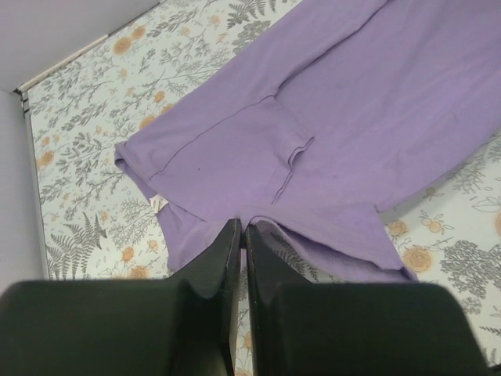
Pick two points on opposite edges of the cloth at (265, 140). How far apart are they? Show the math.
Actual size ≈ 49.2 cm
Edges: (127, 140), (485, 140)
Size in pixels = 485 - 127 = 358 px
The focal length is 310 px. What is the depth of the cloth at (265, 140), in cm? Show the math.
Depth = focal length · actual size / size in pixels = 310 · 49.2 / 358 = 42.6 cm
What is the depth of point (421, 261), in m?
0.34
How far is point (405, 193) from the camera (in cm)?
35.8
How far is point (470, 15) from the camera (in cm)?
39.4
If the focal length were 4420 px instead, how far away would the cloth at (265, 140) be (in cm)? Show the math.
Depth = focal length · actual size / size in pixels = 4420 · 49.2 / 358 = 607.4 cm
